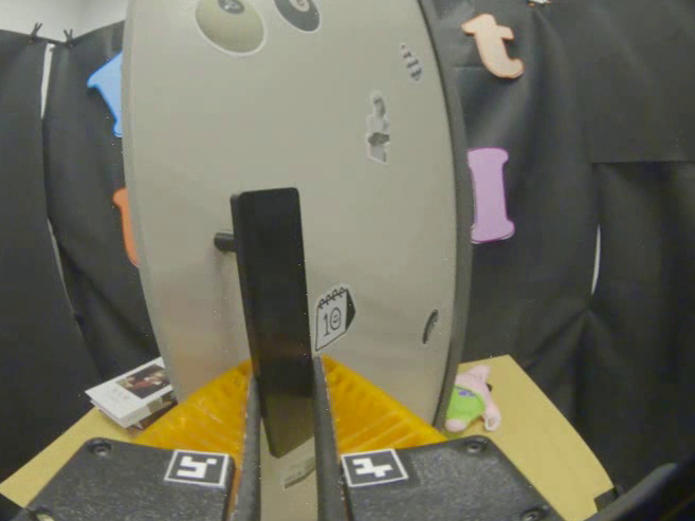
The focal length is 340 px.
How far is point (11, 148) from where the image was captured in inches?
23.76

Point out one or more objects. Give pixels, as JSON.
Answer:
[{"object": "desk", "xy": [548, 433]}, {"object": "grey stickered cabinet door", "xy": [293, 161]}]

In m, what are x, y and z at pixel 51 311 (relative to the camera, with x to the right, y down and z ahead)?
(-0.916, 0.224, 0.766)

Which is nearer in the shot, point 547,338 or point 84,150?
point 84,150

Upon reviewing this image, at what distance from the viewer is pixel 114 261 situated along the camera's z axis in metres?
0.839

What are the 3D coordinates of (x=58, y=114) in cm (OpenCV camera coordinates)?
(-95.7, -55.4, 73.0)

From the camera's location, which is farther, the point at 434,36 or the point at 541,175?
the point at 541,175

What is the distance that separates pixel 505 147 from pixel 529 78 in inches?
12.25

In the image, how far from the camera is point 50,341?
750 millimetres

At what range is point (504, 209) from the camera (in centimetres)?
96.6

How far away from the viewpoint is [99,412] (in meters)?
0.632

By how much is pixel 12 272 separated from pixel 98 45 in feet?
3.198

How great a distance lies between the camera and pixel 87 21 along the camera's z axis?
29.11 inches

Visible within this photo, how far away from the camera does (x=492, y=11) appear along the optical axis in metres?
0.773

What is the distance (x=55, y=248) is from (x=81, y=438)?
0.701 meters

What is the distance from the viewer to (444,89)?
0.352 m

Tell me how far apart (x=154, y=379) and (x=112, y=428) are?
0.209 m

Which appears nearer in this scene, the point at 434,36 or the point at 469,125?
the point at 434,36
